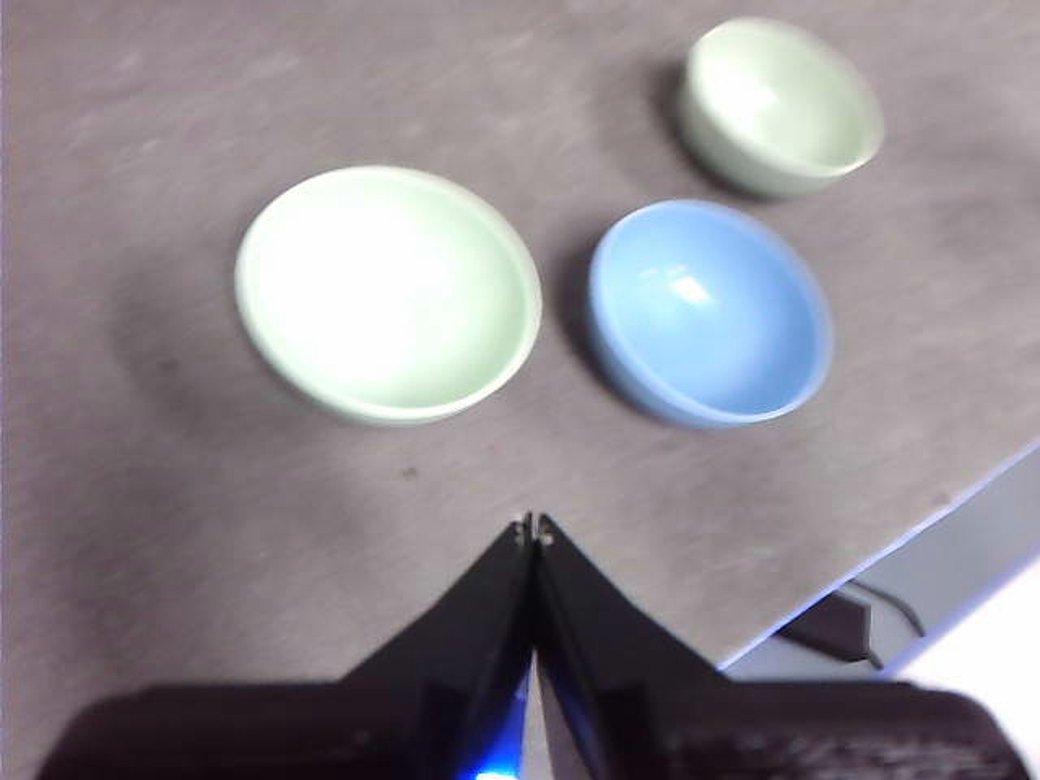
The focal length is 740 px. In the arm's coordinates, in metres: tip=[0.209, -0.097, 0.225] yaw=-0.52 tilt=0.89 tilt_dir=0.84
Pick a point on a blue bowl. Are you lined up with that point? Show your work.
Blue bowl: at (709, 311)
Where the gripper would land if lowered straight down: (409, 695)
Gap right in the picture: about 0.164 m
Gap up in the picture: about 0.221 m
Picture right, in the arm's axes = (cos(yaw), sin(yaw)) = (cos(-0.52), sin(-0.52)) = (0.868, -0.497)
Picture up, in the arm's axes = (-sin(yaw), cos(yaw)) = (0.497, 0.868)
Move = gap right * picture right + gap up * picture up = 0.164 * (0.868, -0.497) + 0.221 * (0.497, 0.868) = (0.252, 0.110) m
Goal = tip + move = (0.209, -0.097) + (0.252, 0.110) = (0.461, 0.013) m
Distance to move = sqrt(0.252^2 + 0.110^2) = 0.275 m
Lined up (within 0.02 m)? 0.275 >= 0.02, so no
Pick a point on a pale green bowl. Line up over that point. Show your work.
Pale green bowl: at (390, 291)
Where the gripper would land if lowered straight down: (409, 695)
Gap right in the picture: about -0.026 m
Gap up in the picture: about 0.199 m
Picture right, in the arm's axes = (cos(yaw), sin(yaw)) = (cos(-0.52), sin(-0.52)) = (0.868, -0.497)
Picture up, in the arm's axes = (-sin(yaw), cos(yaw)) = (0.497, 0.868)
Move = gap right * picture right + gap up * picture up = -0.026 * (0.868, -0.497) + 0.199 * (0.497, 0.868) = (0.076, 0.186) m
Goal = tip + move = (0.209, -0.097) + (0.076, 0.186) = (0.285, 0.089) m
Distance to move = sqrt(0.076^2 + 0.186^2) = 0.201 m
Lined up before moving (within 0.02 m)? 0.201 >= 0.02, so no
